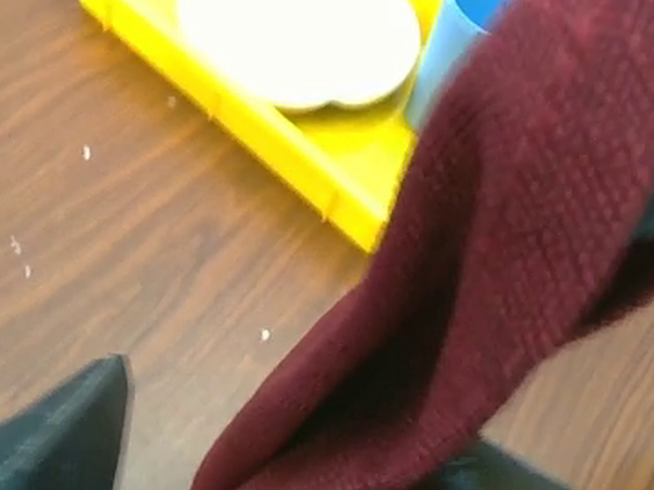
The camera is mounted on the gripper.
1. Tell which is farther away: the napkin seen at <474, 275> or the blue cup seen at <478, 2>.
the blue cup
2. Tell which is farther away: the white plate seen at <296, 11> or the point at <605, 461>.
the white plate seen at <296, 11>
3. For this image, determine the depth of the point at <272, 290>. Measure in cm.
~50.7 centimetres
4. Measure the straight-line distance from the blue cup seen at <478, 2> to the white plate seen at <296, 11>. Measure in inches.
~6.1 inches
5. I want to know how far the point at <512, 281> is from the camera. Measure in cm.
~6.1 centimetres
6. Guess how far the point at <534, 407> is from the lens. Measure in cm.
~51.2 centimetres
